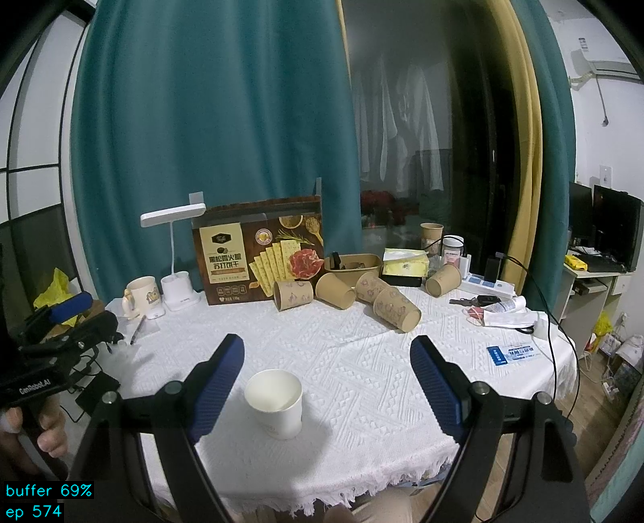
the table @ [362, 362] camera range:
41cm
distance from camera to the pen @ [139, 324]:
50cm
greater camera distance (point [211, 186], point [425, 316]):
point [211, 186]
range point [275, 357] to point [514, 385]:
44cm
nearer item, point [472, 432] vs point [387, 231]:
point [472, 432]
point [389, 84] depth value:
108cm
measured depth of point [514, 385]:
29cm
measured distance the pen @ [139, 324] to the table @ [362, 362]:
56cm
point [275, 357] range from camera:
43cm
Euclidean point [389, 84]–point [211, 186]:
116cm
